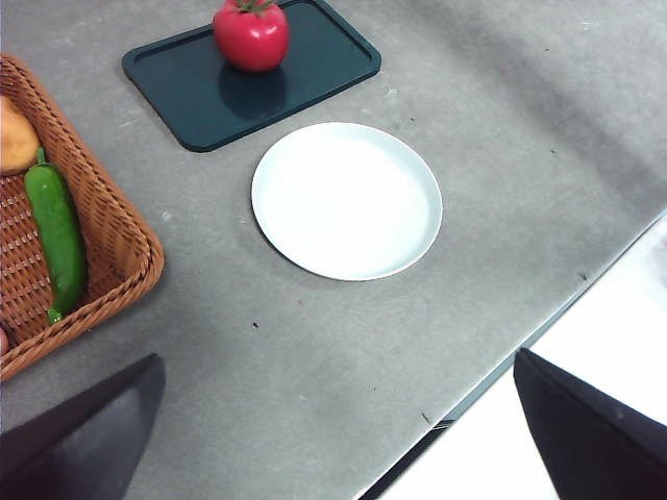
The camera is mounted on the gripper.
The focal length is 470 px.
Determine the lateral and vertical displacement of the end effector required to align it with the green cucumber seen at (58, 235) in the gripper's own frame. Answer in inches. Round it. Left 9in and down 2in
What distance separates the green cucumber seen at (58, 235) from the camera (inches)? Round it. 15in
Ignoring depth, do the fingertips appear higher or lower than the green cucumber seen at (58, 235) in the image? Lower
